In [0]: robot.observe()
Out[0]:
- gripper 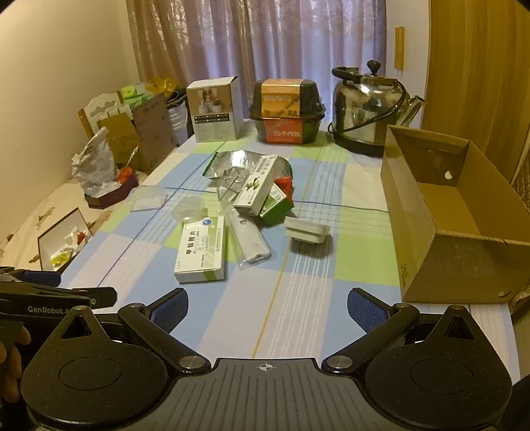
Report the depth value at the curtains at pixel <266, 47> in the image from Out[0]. The curtains at pixel <266, 47> in the image from Out[0] sits 135.5 cm from the camera.
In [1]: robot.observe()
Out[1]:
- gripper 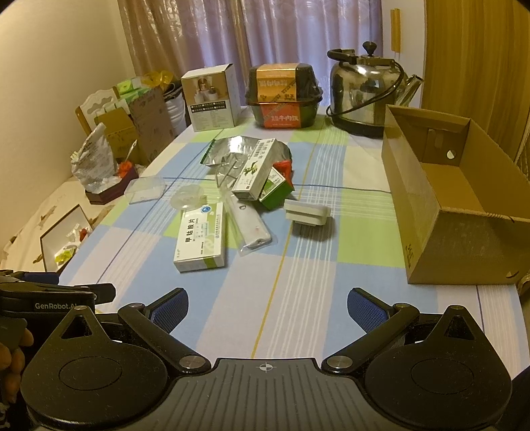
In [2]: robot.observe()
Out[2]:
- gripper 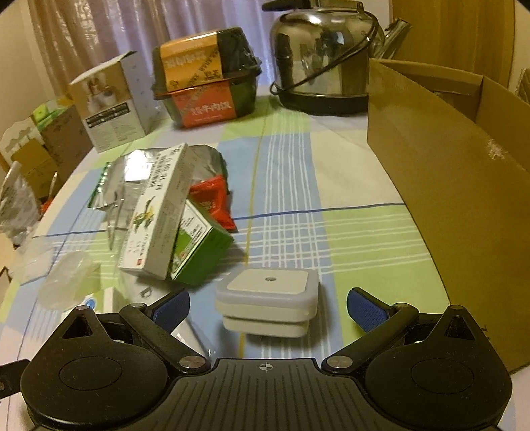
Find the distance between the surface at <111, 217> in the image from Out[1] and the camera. The range from the camera to the surface at <111, 217> in the image from Out[1] is 47.4 cm.
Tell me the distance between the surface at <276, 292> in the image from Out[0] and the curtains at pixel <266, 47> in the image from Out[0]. The distance from the surface at <276, 292> in the image from Out[0] to the curtains at pixel <266, 47> in the image from Out[0] is 156.6 cm.
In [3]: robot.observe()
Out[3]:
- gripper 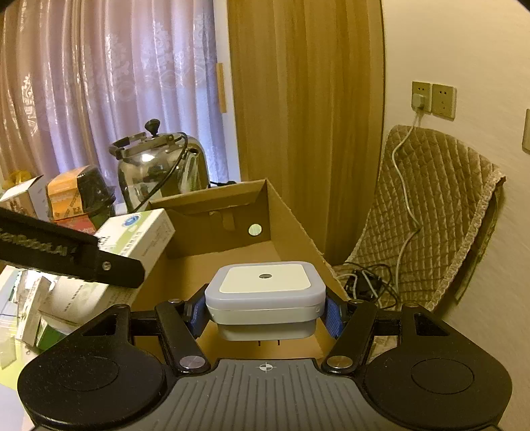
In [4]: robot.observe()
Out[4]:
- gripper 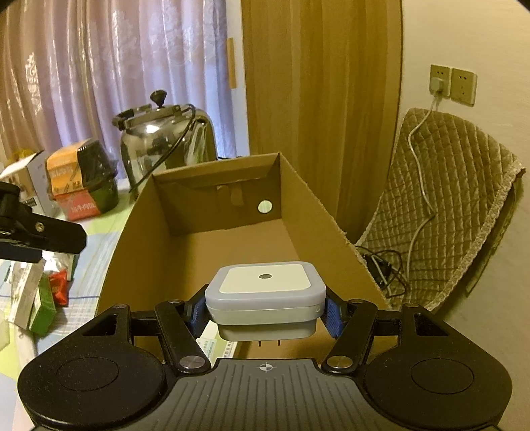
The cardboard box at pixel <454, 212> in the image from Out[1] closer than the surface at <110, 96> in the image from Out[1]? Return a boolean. true
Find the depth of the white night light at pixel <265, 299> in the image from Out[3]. The depth at the white night light at pixel <265, 299> in the image from Out[3] is 10.1 cm.
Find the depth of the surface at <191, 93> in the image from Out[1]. From the lens, the surface at <191, 93> in the image from Out[1] is about 64.1 cm away.
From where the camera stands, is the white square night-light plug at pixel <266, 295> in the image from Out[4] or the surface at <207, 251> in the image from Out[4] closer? Between the surface at <207, 251> in the image from Out[4] and the white square night-light plug at pixel <266, 295> in the image from Out[4], the nearer to the camera turns out to be the white square night-light plug at pixel <266, 295> in the image from Out[4].
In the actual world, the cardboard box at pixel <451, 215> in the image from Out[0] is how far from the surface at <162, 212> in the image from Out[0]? Going straight from the cardboard box at pixel <451, 215> in the image from Out[0] to the surface at <162, 212> in the image from Out[0] covers 59.7 cm.
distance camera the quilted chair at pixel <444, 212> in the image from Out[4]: Relative to the camera, the quilted chair at pixel <444, 212> in the image from Out[4] sits at a depth of 49.9 cm.
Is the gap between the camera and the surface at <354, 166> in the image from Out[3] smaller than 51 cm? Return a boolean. false
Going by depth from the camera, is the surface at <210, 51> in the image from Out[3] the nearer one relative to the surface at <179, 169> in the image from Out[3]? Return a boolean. false
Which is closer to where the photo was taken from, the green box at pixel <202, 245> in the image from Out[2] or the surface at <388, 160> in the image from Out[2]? Between the green box at pixel <202, 245> in the image from Out[2] and the surface at <388, 160> in the image from Out[2], the one closer to the camera is the green box at pixel <202, 245> in the image from Out[2].
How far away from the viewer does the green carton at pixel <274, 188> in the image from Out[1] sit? The picture puts the green carton at pixel <274, 188> in the image from Out[1] at a depth of 40.6 cm.
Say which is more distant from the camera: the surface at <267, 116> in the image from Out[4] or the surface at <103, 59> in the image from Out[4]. Checking the surface at <267, 116> in the image from Out[4] against the surface at <103, 59> in the image from Out[4], the farther from the camera turns out to be the surface at <103, 59> in the image from Out[4].
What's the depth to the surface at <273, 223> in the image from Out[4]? Relative to the camera, the surface at <273, 223> in the image from Out[4] sits at a depth of 45.0 cm.
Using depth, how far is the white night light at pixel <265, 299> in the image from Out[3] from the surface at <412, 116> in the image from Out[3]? The surface at <412, 116> in the image from Out[3] lies at a distance from the white night light at pixel <265, 299> in the image from Out[3] of about 74.9 cm.
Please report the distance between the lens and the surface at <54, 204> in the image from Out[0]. The distance from the camera to the surface at <54, 204> in the image from Out[0] is 113.9 cm.
